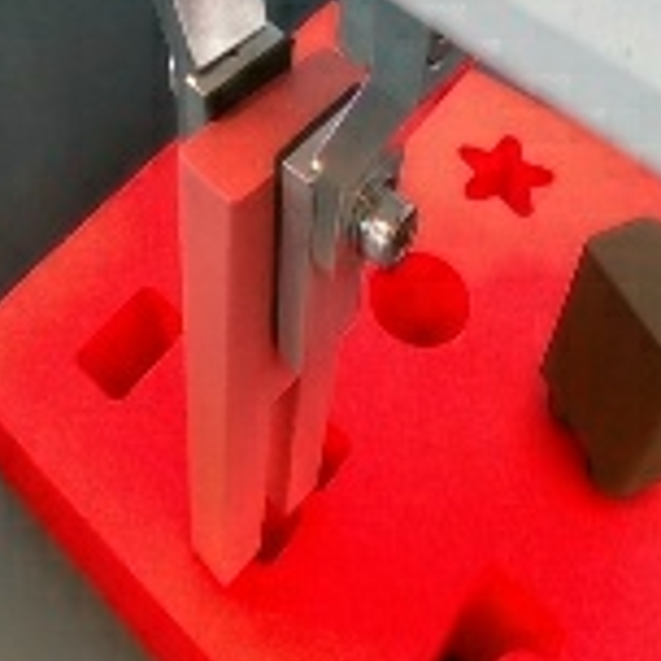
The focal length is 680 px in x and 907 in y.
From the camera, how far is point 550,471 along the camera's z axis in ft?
0.700

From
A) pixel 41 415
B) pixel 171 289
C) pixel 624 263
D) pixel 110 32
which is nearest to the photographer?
pixel 624 263

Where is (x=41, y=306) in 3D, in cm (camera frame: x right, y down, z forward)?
(-10.4, -0.7, 23.5)

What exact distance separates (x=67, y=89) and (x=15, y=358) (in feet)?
0.362

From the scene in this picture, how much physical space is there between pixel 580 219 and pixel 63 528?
210mm

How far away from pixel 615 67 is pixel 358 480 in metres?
0.146

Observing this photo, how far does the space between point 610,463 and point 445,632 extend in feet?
0.194

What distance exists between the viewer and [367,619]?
0.602 ft

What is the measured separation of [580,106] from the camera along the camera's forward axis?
0.076 metres

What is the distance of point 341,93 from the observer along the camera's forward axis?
0.426 ft

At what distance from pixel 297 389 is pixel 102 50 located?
0.652 ft

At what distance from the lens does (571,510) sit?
0.678 feet

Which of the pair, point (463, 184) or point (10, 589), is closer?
point (10, 589)

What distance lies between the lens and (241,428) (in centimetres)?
14.8

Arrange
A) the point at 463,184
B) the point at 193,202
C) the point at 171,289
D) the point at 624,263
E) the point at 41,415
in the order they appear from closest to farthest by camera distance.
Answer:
the point at 193,202, the point at 624,263, the point at 41,415, the point at 171,289, the point at 463,184

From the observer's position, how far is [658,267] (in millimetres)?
188

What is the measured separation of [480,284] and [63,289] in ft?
0.495

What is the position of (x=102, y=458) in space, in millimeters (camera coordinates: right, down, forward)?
(-71, 30, 204)

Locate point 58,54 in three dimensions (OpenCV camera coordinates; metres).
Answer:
(-0.115, -0.088, 0.284)

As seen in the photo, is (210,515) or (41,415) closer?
(210,515)

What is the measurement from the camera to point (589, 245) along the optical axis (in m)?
0.193

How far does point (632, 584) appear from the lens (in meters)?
0.195

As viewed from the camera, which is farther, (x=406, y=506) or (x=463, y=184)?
(x=463, y=184)
